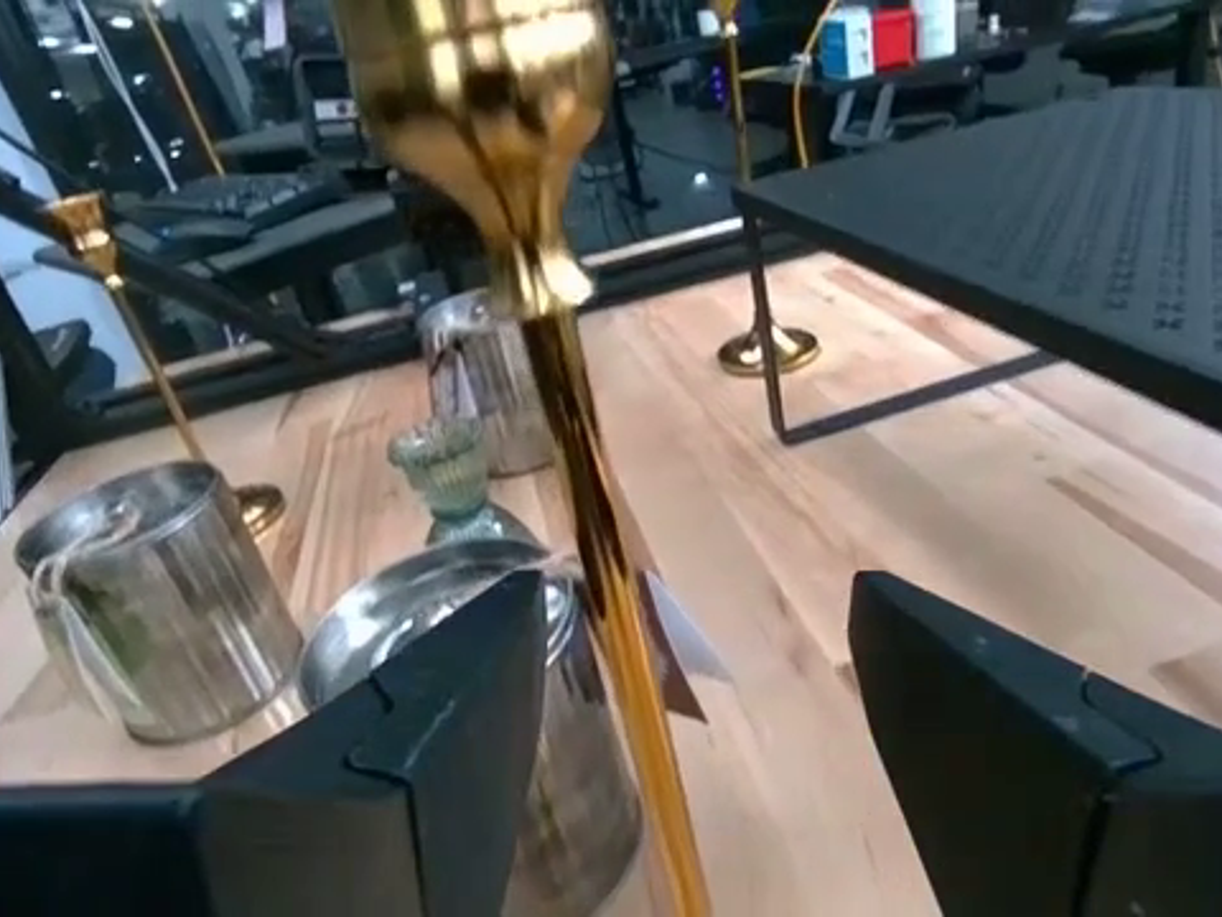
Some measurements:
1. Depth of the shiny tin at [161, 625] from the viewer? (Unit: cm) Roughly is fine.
approx. 31 cm
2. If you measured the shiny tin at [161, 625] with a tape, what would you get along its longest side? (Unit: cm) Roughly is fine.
approx. 11 cm
